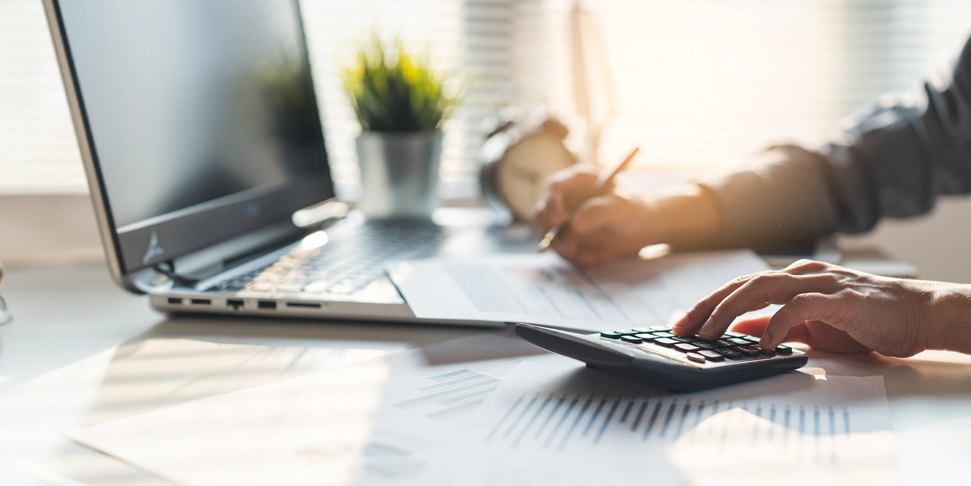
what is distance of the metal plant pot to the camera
Approx. 1.128 meters.
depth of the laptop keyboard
Approx. 0.879 meters.
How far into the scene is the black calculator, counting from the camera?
Approx. 0.597 meters.
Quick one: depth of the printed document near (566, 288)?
Approx. 0.798 meters.
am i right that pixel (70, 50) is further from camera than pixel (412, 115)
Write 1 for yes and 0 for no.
0
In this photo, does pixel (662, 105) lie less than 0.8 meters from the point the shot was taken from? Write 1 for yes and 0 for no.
0
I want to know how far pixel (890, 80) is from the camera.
Approx. 1.543 meters.
